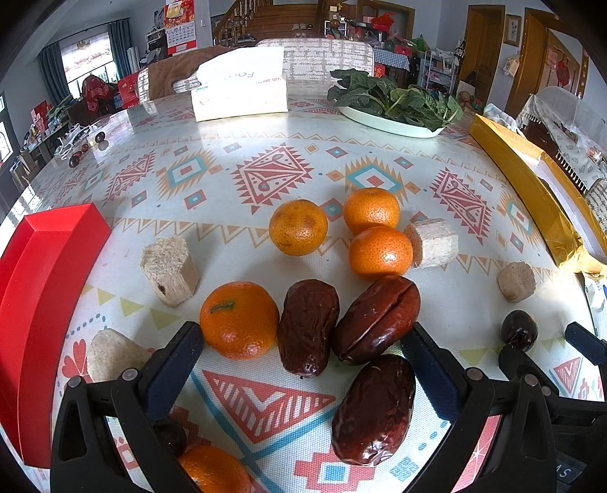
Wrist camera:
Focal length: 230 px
1. Tell me the distance from the camera to the surface at <292, 343>. Answer in m. A rough figure will do. Answer in a sentence.
Measured from the camera, the surface at <292, 343> is 0.09 m away.
2. distance the surface at <286, 205> and the surface at <292, 343>
Answer in m. A rough figure will do. Answer in a sentence.
The 3D distance between the surface at <286, 205> and the surface at <292, 343> comes to 0.07 m.
3. what is distance of the surface at <395, 110> to the camera
Answer in m. A rough figure will do. Answer in a sentence.
Along the camera's viewing axis, the surface at <395, 110> is 0.24 m out.
